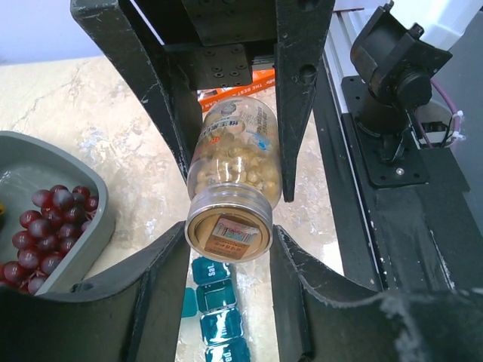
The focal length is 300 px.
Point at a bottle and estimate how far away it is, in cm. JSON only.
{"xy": [234, 173], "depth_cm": 14.0}
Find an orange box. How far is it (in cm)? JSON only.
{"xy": [264, 78], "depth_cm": 46.3}
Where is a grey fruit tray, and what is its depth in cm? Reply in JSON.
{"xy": [34, 165], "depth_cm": 41.9}
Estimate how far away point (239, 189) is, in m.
0.13
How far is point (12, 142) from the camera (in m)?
0.39
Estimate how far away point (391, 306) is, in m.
0.04
